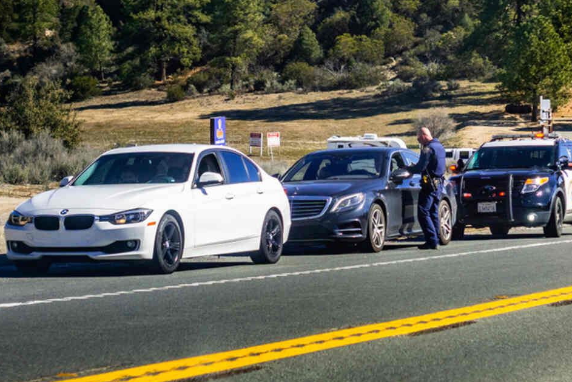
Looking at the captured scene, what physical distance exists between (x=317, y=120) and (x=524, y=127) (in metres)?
16.3

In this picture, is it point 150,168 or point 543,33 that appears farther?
point 543,33

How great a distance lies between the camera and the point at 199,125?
246 ft

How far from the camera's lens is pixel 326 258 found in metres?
14.0

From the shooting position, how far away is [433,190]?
585 inches

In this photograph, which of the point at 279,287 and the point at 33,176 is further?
the point at 33,176

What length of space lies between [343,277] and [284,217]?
253 centimetres

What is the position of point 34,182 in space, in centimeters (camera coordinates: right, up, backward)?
(-669, 23, -2647)

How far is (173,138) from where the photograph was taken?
63672 mm

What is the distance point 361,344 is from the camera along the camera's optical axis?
7209 millimetres

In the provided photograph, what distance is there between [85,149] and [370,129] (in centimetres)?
4318

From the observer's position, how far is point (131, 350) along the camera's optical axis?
6.95 meters

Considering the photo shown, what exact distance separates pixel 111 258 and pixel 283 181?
5106 mm

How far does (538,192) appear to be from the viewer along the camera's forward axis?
1730cm

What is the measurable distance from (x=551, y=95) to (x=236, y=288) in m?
68.4

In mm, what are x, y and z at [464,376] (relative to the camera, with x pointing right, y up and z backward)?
(1126, -1168, -6195)

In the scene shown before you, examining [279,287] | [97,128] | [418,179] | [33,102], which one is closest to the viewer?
[279,287]

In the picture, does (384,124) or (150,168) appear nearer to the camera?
(150,168)

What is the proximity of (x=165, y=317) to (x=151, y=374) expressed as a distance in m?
2.15

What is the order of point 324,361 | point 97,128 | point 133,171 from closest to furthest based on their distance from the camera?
point 324,361
point 133,171
point 97,128

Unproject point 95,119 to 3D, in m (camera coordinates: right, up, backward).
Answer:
(-15.37, 5.78, -80.11)

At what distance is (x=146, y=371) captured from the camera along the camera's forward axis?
6.27m

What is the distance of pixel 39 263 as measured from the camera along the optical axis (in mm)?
11632
